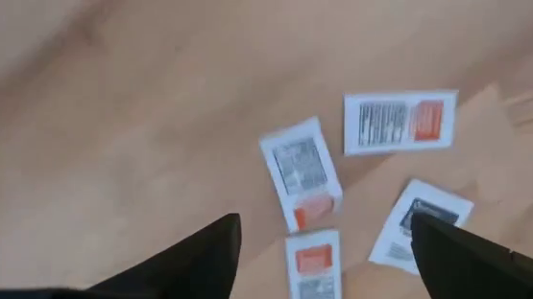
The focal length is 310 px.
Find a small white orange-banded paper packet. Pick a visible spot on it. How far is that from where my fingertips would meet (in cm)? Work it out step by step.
Where the fingertips would meet: pixel (329, 229), depth ≈ 11.0 cm
Small white orange-banded paper packet: pixel (395, 121), depth ≈ 16.7 cm
Forward = object depth - fingertip depth = 16.7 - 11.0 = 5.7 cm
Right of the fingertips ≈ 4.1 cm
Down from the fingertips ≈ -4.8 cm
Total distance = √(forward² + right² + down²) = √(5.7² + 4.1² + (-4.8)²) = 8.5 cm
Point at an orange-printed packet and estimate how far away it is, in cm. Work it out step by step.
Pixel: (313, 248)
Opposite edges: (289, 279), (340, 275)
Apparent size = √((340 - 289)² + (279 - 275)²) = 51 px
Real size ≈ 3.1 cm
Distance = focal length · real size / apparent size = 310 · 3.1 / 51 = 18.8 cm
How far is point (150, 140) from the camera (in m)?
0.147
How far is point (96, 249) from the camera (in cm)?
15.8
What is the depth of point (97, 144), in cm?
14.3
